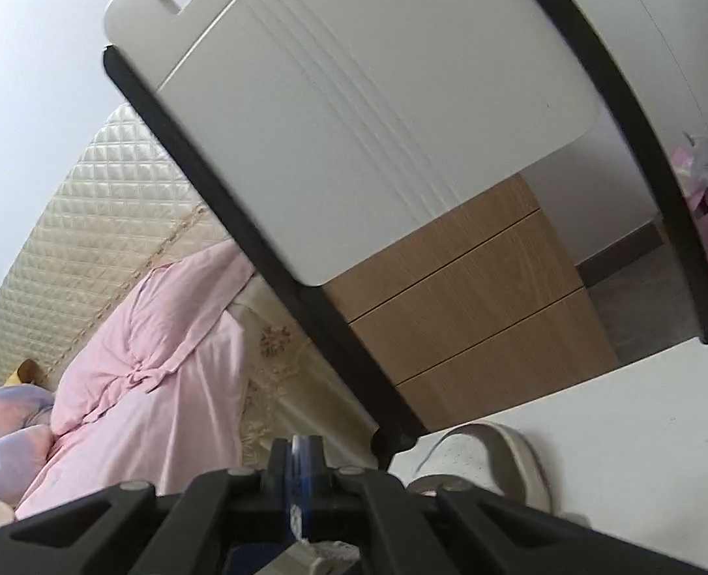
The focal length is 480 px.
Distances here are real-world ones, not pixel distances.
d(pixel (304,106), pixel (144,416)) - 477 millimetres.
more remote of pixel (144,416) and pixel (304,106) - Pixel (144,416).
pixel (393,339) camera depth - 781 millimetres.
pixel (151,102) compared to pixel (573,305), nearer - Pixel (151,102).
